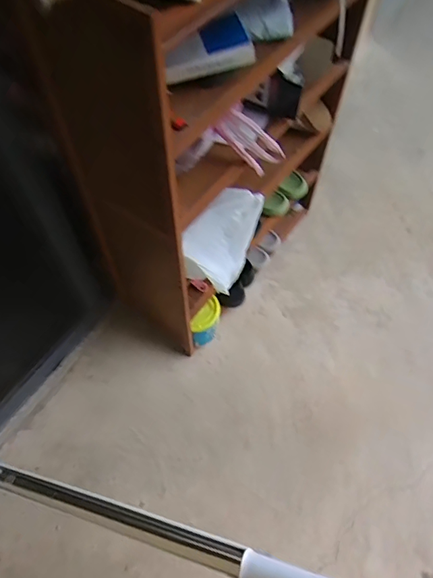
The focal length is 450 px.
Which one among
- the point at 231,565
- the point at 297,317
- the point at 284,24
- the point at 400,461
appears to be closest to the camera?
the point at 231,565

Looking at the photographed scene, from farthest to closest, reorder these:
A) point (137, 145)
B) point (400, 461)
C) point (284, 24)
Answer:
point (400, 461) > point (284, 24) > point (137, 145)

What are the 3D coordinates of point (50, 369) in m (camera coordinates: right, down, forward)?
(-0.466, 0.225, 1.263)

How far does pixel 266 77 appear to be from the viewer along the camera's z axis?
36.61 inches

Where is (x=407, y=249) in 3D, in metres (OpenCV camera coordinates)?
(0.673, -0.139, 1.586)

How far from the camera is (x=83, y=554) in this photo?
111.1 cm

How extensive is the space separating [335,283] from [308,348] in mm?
278

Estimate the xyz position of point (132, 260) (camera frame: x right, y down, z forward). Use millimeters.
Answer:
(-217, -72, 1159)

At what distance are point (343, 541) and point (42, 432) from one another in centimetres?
82.9

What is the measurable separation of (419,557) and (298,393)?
476mm

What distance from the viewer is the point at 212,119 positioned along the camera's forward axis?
0.814m

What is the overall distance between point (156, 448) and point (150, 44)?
98.8 centimetres

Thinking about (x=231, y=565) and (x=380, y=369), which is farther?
(x=380, y=369)

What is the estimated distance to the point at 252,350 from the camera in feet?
4.408

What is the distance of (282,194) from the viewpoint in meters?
1.358

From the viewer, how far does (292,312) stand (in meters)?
1.447

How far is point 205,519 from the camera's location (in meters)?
1.128

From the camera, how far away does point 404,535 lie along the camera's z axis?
1090mm

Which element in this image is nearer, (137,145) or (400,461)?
(137,145)

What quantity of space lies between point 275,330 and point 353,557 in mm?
612

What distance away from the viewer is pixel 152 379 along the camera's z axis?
127.9 centimetres

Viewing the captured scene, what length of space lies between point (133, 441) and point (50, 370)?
30.8 cm

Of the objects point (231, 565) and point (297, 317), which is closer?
point (231, 565)
